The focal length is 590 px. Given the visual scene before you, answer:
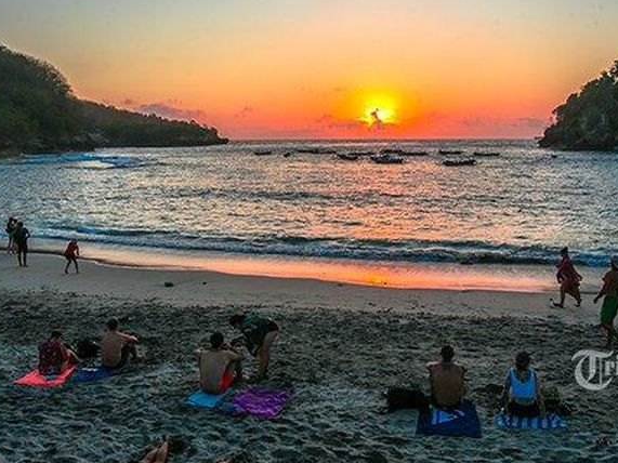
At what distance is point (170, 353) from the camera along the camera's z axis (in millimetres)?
10985

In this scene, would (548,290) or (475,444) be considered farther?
(548,290)

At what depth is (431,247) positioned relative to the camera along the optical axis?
2471 centimetres

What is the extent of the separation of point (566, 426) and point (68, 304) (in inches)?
473

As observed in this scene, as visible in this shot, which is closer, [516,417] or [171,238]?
[516,417]

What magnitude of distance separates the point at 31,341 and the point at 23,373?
2.10 meters

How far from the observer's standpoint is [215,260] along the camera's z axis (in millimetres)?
22703

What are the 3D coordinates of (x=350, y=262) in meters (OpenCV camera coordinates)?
(1.55, 1.16, 21.84)

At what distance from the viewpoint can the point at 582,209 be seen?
39336 mm

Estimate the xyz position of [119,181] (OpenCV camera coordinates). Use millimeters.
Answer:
(-20881, -5563, 66181)

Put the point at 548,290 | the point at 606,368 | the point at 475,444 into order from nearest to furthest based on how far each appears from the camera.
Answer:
the point at 475,444 → the point at 606,368 → the point at 548,290

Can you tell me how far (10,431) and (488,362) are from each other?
7.42 metres

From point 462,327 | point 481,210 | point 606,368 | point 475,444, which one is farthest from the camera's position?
point 481,210

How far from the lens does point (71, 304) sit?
1500 centimetres

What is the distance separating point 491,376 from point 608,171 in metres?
72.7

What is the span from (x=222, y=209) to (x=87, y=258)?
746 inches

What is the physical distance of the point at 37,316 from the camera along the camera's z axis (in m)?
13.8

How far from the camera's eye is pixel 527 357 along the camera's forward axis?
25.5 ft

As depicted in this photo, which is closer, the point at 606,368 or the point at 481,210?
the point at 606,368

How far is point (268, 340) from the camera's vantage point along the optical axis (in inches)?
372

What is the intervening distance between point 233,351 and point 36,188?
171 ft

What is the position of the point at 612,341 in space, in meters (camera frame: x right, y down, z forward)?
(5.91, 2.14, 11.07)

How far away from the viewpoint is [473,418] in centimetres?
770
